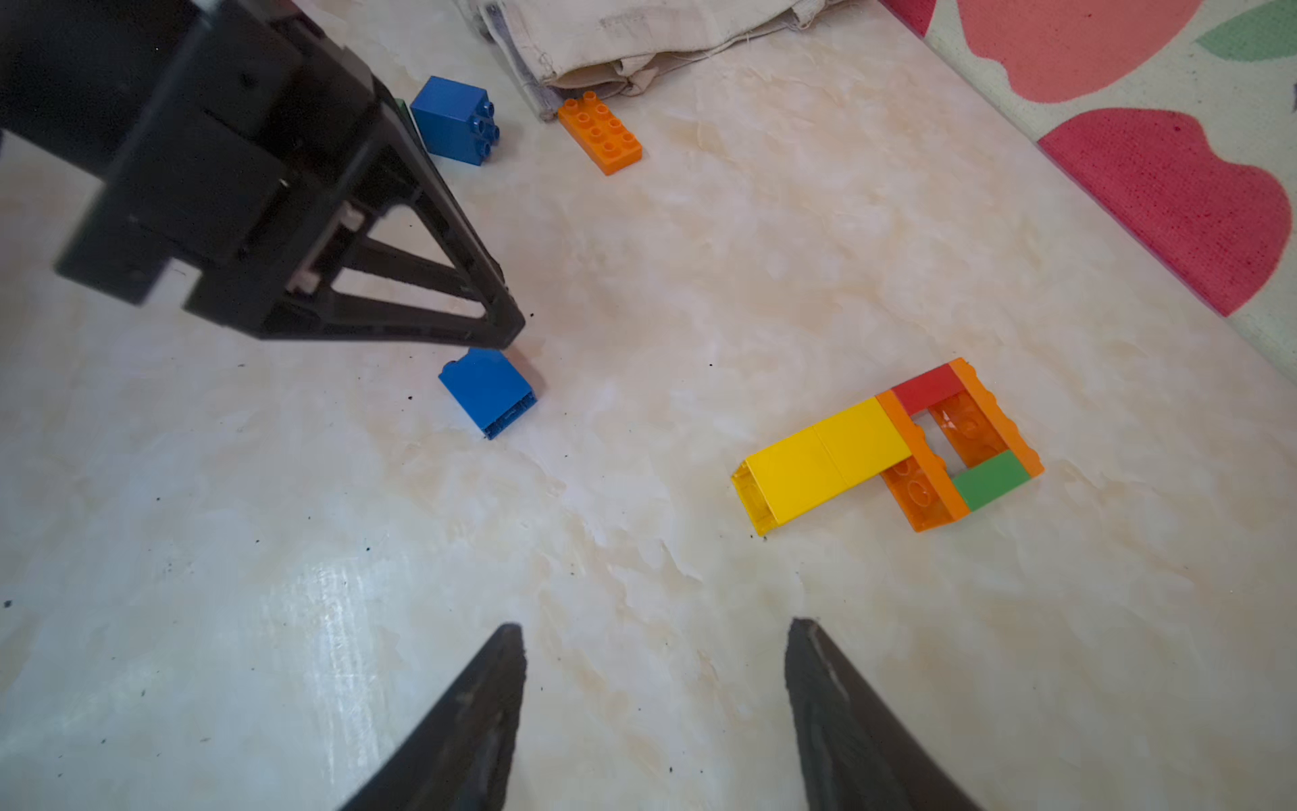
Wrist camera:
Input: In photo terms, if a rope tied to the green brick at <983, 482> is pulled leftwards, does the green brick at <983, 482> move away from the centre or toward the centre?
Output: toward the centre
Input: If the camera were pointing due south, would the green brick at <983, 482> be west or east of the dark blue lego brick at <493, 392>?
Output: west
